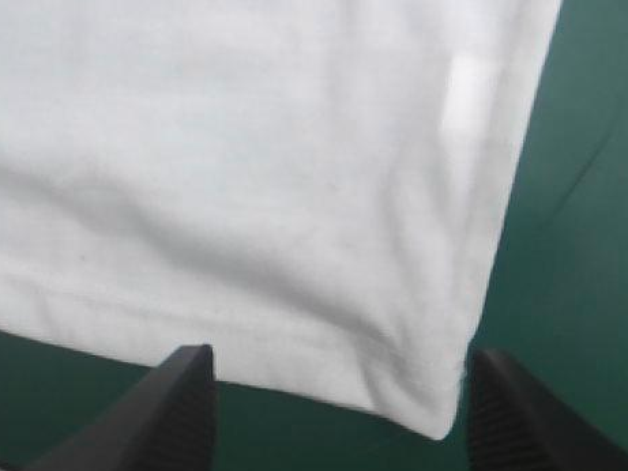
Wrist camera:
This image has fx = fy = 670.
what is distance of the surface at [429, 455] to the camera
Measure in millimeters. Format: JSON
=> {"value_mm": 203}
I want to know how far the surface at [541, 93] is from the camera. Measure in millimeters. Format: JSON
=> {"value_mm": 177}
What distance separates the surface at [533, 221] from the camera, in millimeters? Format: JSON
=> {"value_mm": 185}
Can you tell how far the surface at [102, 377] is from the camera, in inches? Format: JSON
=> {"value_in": 8.5}
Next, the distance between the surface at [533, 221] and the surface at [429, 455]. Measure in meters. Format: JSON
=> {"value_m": 0.077}
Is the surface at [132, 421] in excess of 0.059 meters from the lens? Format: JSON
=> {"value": true}
